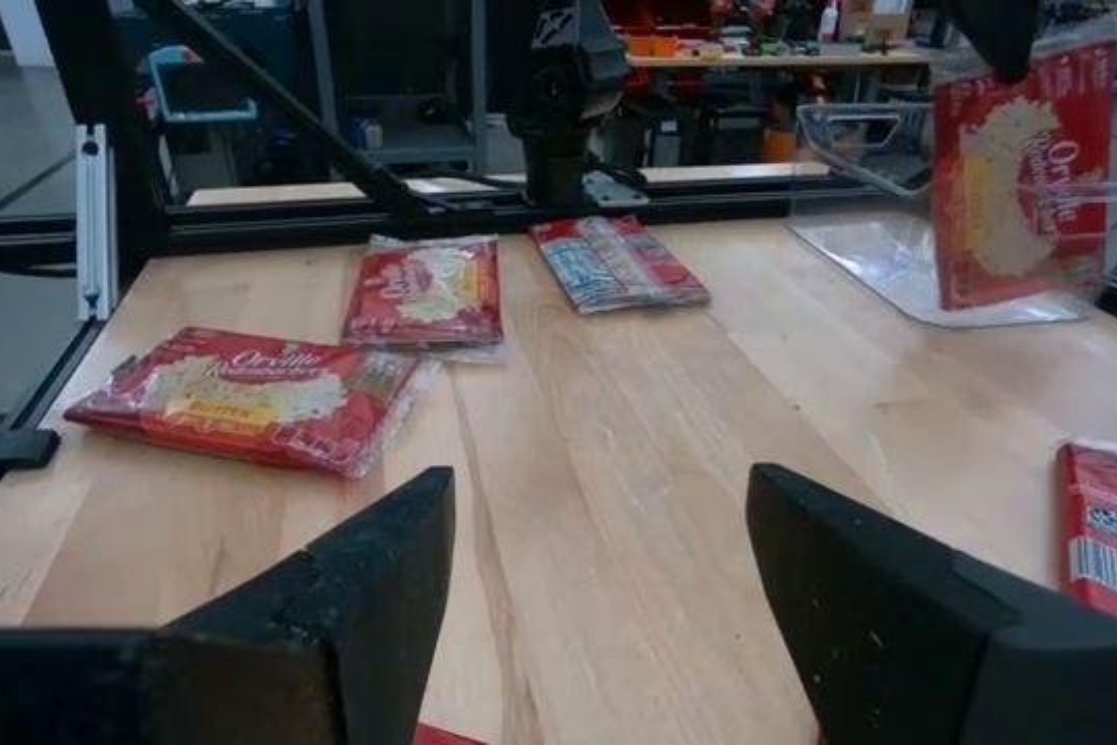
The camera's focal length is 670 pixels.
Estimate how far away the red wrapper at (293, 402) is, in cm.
38.2
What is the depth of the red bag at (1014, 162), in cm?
42.3
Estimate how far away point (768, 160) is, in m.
2.881
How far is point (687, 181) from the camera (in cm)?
69.8
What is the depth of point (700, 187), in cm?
68.3
